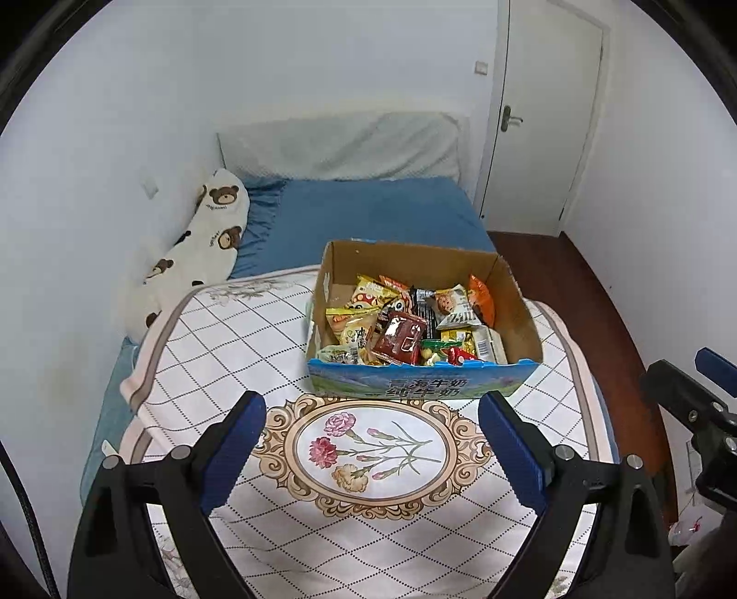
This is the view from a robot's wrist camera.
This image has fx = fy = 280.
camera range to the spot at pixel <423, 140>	1.5 m
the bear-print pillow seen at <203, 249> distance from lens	1.1 m
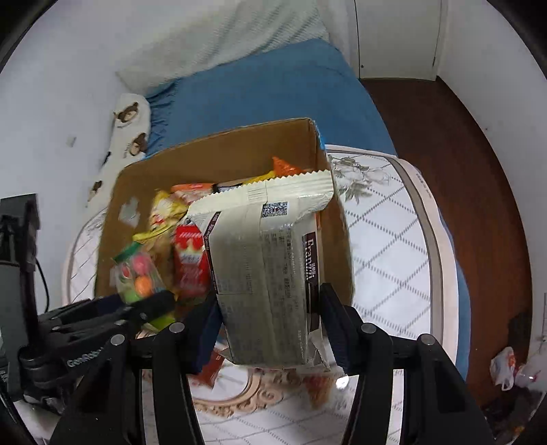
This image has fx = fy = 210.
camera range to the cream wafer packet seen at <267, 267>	0.1 m
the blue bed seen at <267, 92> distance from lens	0.9 m
